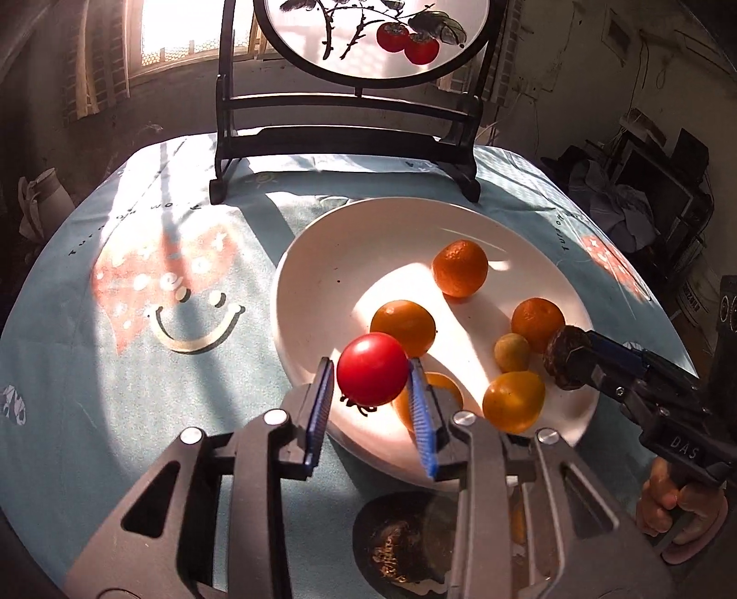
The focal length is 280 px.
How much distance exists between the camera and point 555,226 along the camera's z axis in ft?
1.169

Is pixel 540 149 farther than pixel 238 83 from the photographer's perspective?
Yes

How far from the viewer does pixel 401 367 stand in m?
0.111

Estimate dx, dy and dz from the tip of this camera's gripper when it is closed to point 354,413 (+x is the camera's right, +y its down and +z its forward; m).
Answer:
(-0.007, 0.030, 0.011)

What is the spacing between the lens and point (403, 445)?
0.136 meters

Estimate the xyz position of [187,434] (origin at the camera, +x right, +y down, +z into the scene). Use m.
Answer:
(-0.054, 0.042, 0.064)

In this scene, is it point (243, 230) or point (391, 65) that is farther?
point (391, 65)

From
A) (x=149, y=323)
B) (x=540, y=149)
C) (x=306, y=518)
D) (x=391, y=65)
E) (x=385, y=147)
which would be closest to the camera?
(x=306, y=518)

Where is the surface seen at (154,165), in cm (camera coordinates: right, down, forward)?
(-35.4, -21.0, 33.2)

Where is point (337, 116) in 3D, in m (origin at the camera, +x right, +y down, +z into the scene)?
(-0.103, -0.587, 0.811)

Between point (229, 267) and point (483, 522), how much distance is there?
0.768ft

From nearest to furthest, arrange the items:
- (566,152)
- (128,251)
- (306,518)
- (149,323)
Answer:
(306,518)
(149,323)
(128,251)
(566,152)

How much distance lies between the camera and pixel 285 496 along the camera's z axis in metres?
0.117

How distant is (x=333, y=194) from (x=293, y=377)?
0.764 ft

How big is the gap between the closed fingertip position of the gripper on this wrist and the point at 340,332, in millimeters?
61

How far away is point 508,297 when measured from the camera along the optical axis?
237 millimetres

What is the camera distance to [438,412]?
8.4 cm

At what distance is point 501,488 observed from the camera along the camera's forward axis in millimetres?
49

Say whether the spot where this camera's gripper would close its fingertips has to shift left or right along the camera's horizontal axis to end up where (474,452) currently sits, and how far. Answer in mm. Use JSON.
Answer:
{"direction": "right", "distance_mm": 29}

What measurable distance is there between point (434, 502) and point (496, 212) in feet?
1.173

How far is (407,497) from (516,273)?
228 millimetres

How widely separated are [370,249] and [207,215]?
0.579 ft

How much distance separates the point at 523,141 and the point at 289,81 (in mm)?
993

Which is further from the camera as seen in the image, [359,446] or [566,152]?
[566,152]

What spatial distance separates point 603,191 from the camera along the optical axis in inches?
31.81

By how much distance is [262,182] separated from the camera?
0.314 metres

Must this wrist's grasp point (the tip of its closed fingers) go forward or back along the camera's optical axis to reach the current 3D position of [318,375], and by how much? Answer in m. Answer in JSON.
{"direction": "back", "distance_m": 0.026}
